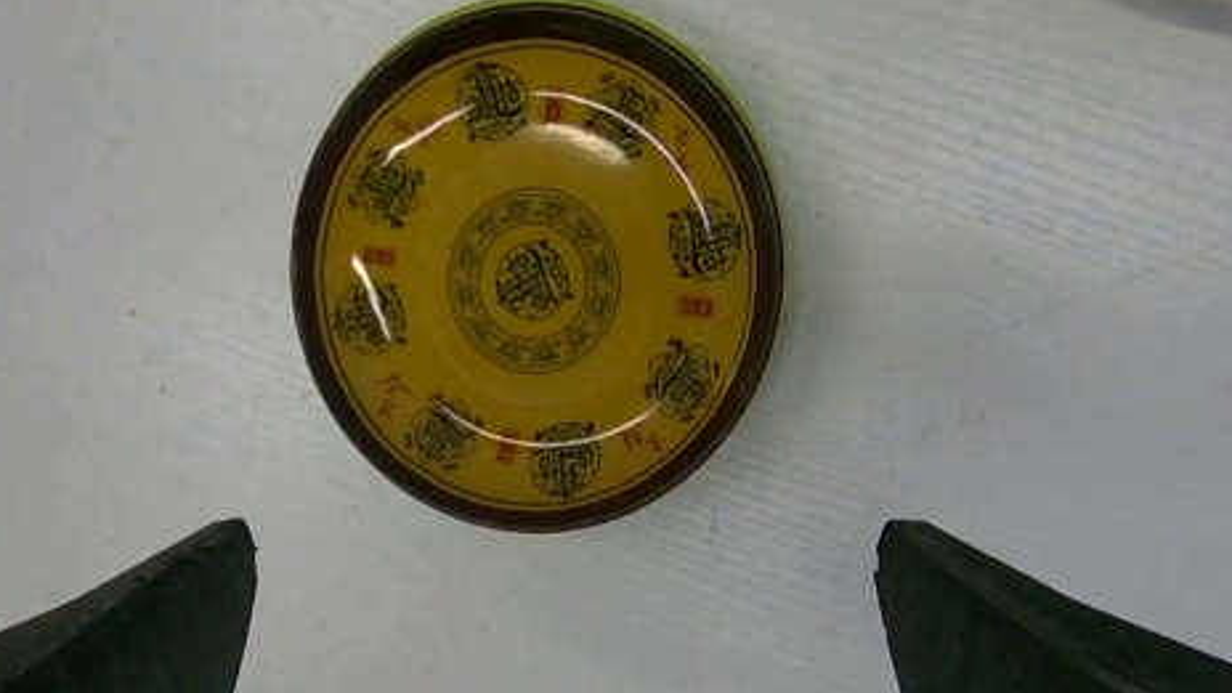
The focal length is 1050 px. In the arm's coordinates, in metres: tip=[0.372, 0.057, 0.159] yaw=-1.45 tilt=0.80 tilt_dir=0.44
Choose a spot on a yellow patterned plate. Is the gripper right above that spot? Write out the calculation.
Yellow patterned plate: pixel (540, 264)
Where the gripper would land: (725, 421)
Offset right in the picture ≈ -0.056 m
Offset up in the picture ≈ 0.044 m
Picture right, in the arm's axes = (cos(yaw), sin(yaw)) = (cos(-1.45), sin(-1.45)) = (0.121, -0.993)
Picture up, in the arm's axes = (-sin(yaw), cos(yaw)) = (0.993, 0.121)
Move = offset right × picture right + offset up × picture up = -0.056 × (0.121, -0.993) + 0.044 × (0.993, 0.121) = (0.037, 0.061) m
New position = tip + move = (0.372, 0.057) + (0.037, 0.061) = (0.409, 0.118) m
Length of the move = √(0.037² + 0.061²) = 0.071 m
Lined up (within 0.02 m)? 0.071 ≥ 0.02, so no
